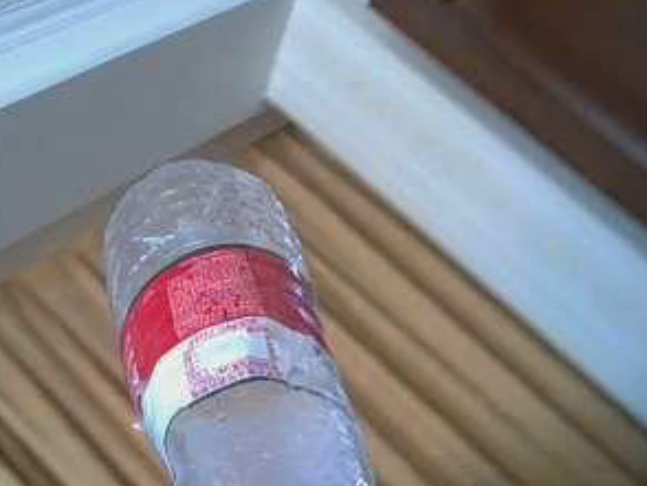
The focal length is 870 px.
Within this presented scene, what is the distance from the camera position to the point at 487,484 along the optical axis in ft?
8.566

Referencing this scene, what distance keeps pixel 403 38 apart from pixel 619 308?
88.2cm

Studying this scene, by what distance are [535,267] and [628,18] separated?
0.685 m

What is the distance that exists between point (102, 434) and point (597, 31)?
1701 mm

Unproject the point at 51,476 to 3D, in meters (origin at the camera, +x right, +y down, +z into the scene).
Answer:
(-0.732, 0.627, 2.231)

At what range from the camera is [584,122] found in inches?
86.89

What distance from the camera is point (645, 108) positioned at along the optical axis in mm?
2257

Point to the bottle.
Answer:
[238, 396]

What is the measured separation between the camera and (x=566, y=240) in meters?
2.297

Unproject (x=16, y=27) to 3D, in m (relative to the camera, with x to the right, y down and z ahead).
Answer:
(-0.729, -0.511, 2.057)

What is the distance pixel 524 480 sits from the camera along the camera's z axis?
2679mm

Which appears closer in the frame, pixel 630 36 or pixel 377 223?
pixel 630 36

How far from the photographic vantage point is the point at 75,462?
227.7 cm

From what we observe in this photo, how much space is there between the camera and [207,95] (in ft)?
8.522

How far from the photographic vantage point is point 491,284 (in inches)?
100.43

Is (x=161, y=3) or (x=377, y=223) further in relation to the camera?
(x=377, y=223)

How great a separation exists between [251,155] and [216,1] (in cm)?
87.0

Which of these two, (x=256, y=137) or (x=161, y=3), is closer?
(x=161, y=3)
